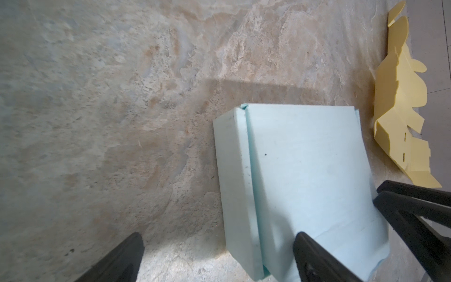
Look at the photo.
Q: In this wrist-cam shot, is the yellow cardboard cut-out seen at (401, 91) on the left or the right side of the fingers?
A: right
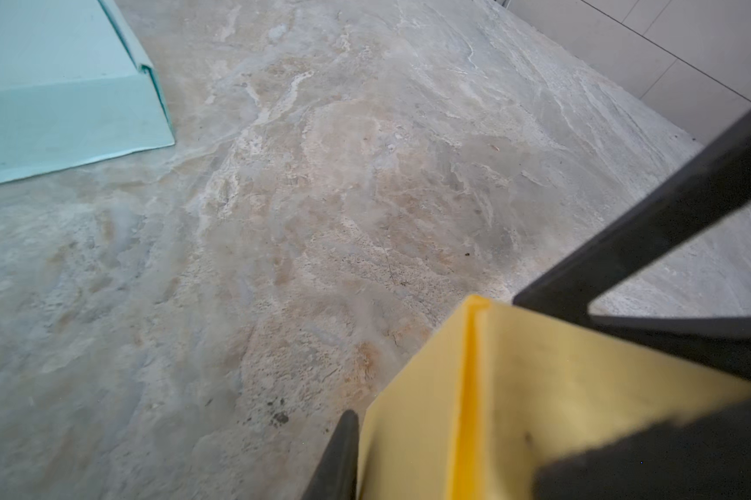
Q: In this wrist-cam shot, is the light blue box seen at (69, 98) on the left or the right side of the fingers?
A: left
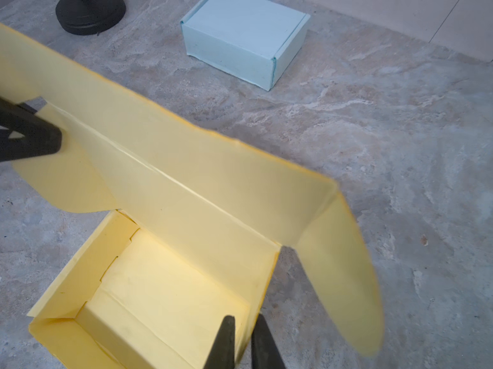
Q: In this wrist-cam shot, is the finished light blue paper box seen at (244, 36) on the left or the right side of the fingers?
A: right
